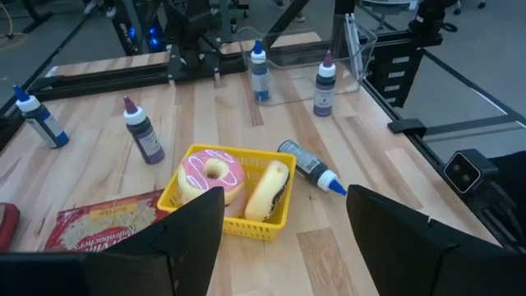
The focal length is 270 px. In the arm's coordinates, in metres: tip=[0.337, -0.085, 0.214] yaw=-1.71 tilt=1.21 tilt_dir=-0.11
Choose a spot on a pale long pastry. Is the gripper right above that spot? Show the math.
Pale long pastry: pixel (269, 191)
Going straight down, the gripper lands: below the image
Gap right in the image ≈ -0.017 m
Gap up in the image ≈ 0.127 m
Image right, in the arm's axes = (cos(yaw), sin(yaw)) = (cos(-1.71), sin(-1.71)) = (-0.139, -0.990)
Image up, in the arm's axes = (-sin(yaw), cos(yaw)) = (0.990, -0.139)
Move = gap right × image right + gap up × image up = -0.017 × (-0.139, -0.990) + 0.127 × (0.990, -0.139) = (0.128, -0.001) m
New position = tip + move = (0.337, -0.085) + (0.128, -0.001) = (0.465, -0.086) m
Length of the move = √(0.128² + (-0.001)²) = 0.128 m
Lined up (within 0.02 m)? 0.128 ≥ 0.02, so no
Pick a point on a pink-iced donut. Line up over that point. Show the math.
Pink-iced donut: pixel (212, 178)
Going straight down, the gripper lands: below the image
Gap right in the image ≈ -0.091 m
Gap up in the image ≈ 0.170 m
Image right, in the arm's axes = (cos(yaw), sin(yaw)) = (cos(-1.71), sin(-1.71)) = (-0.139, -0.990)
Image up, in the arm's axes = (-sin(yaw), cos(yaw)) = (0.990, -0.139)
Move = gap right × image right + gap up × image up = -0.091 × (-0.139, -0.990) + 0.170 × (0.990, -0.139) = (0.181, 0.066) m
New position = tip + move = (0.337, -0.085) + (0.181, 0.066) = (0.518, -0.019) m
Length of the move = √(0.181² + 0.066²) = 0.193 m
Lined up already (within 0.02 m)? 0.193 ≥ 0.02, so no
